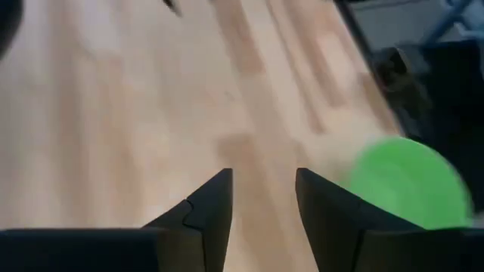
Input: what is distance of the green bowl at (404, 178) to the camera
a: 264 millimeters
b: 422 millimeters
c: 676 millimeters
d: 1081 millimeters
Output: a
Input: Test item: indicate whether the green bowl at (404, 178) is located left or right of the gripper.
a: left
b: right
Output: b
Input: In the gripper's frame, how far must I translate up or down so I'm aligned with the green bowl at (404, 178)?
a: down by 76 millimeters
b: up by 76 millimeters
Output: a
